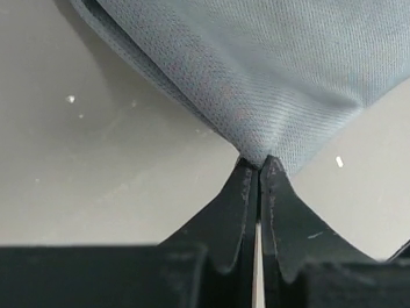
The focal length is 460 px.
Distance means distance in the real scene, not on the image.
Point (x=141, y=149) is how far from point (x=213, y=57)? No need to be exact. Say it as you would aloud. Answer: Five centimetres.
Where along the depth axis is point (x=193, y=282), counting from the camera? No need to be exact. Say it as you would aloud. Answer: Four centimetres.
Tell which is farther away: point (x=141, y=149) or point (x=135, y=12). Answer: Point (x=141, y=149).
